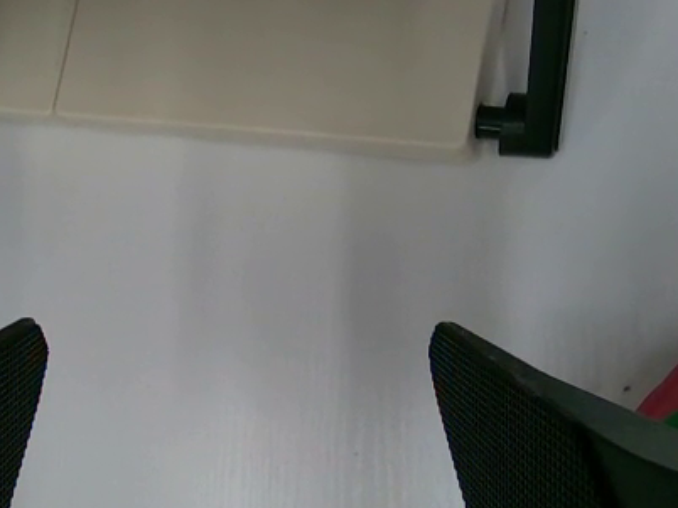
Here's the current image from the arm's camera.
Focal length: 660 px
Input: To push the black metal shelf post at 525,125 off the nearer of the photo's left and right edges, which side of it do I poke, right or left?
Output: left
Input: If this photo were printed and then turned round through a half circle, which side would the black metal shelf post at 525,125 be on, right or left?
Output: left
